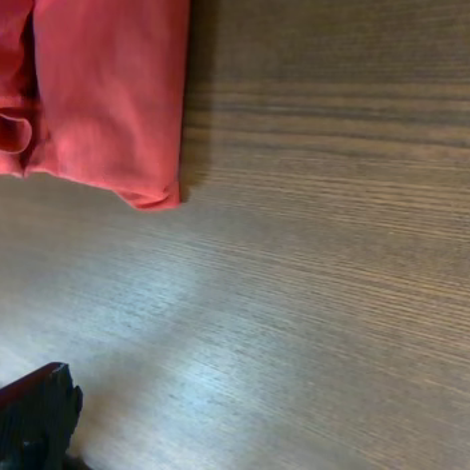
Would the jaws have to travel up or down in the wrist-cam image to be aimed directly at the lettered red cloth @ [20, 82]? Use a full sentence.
Aiming the end effector at the lettered red cloth @ [20, 82] requires, in the camera image, a move up.
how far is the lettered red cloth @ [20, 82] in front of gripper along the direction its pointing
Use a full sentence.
Along the tool axis, the lettered red cloth @ [20, 82] sits beyond the tool tip by 9.5 inches.
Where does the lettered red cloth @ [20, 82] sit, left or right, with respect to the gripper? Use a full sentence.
To bring the tool in line with the lettered red cloth @ [20, 82], nudge it left.
